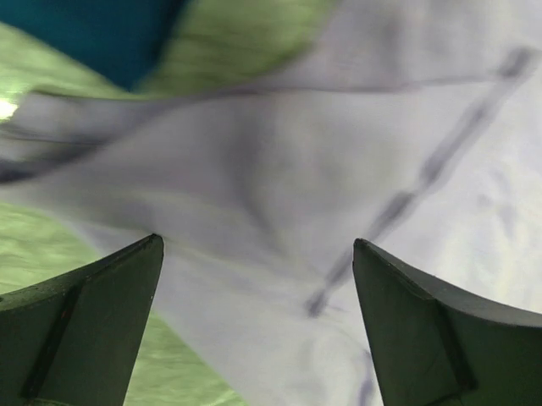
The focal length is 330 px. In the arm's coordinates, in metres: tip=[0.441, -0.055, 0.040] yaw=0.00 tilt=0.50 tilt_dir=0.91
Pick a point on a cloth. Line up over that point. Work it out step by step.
Cloth: pixel (258, 178)
Spot straight below the gripper: (242, 216)
Error right in the picture ≈ 0.009 m
Error up in the picture ≈ 0.021 m
Picture right, in the arm's axes = (cos(yaw), sin(yaw)) = (cos(0.00), sin(0.00)) = (1.000, 0.000)
Picture up, in the arm's axes = (-sin(yaw), cos(yaw)) = (0.000, 1.000)
Move = error right * picture right + error up * picture up = 0.009 * (1.000, 0.000) + 0.021 * (0.000, 1.000) = (0.009, 0.021) m
New position = tip + move = (0.441, -0.055) + (0.009, 0.021) = (0.450, -0.034) m
Length of the move = sqrt(0.009^2 + 0.021^2) = 0.023 m
Lined up to begin with (within 0.02 m)? 0.023 >= 0.02, so no
